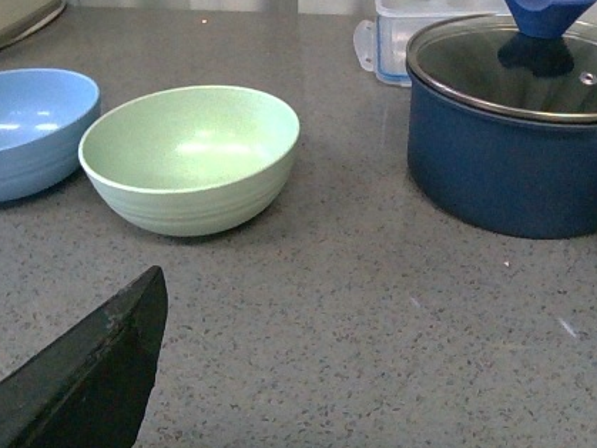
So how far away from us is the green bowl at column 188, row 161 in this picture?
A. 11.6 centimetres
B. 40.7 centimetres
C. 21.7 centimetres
B
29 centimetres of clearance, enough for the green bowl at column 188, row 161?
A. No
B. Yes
B
